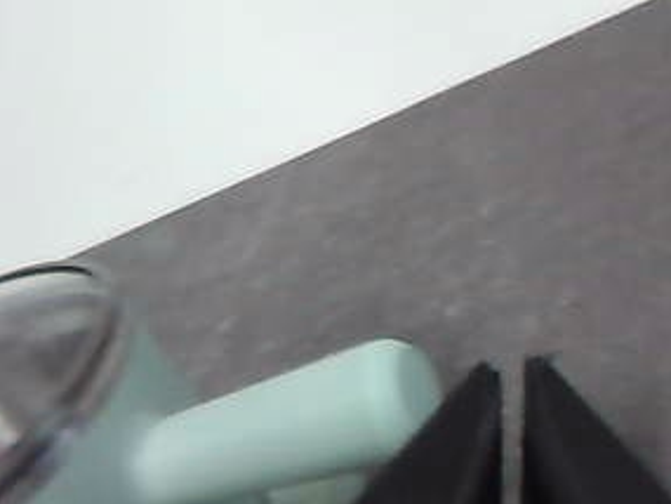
1. Pick the farther one: the surface at (613, 71) or the surface at (316, 109). Return JSON.
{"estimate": "surface at (316, 109)"}
2. Is the surface at (406, 337) farther from the camera than the surface at (222, 158), or is it the other way around? Return JSON.
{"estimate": "surface at (222, 158)"}
3. Is it the surface at (201, 354) or the surface at (297, 102) that's farther from the camera? Return JSON.
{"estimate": "surface at (297, 102)"}
4. Please estimate how far the surface at (222, 158) lies from the surface at (613, 71). [centimetres] Return JSON.
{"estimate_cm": 32.2}
5. Next, the distance between the surface at (201, 354) and the surface at (650, 189). [centimetres] Return JSON.
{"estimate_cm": 26.9}
6. What's the camera's distance to the surface at (650, 189)? [centimetres] Return JSON.
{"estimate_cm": 51.3}
